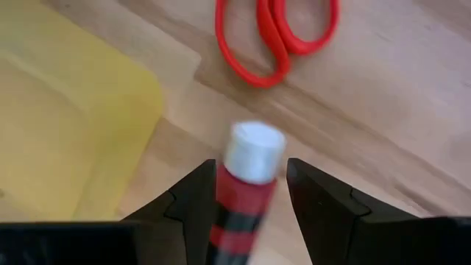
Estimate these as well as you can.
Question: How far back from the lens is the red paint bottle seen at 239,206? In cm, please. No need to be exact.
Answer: The red paint bottle seen at 239,206 has a depth from the camera of 13 centimetres.

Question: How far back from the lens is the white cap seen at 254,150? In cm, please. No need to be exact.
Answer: The white cap seen at 254,150 has a depth from the camera of 13 centimetres.

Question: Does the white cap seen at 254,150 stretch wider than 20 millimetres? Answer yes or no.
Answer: yes

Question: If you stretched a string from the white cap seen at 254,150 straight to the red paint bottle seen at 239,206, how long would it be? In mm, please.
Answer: The red paint bottle seen at 239,206 lies at a distance from the white cap seen at 254,150 of about 33 millimetres.

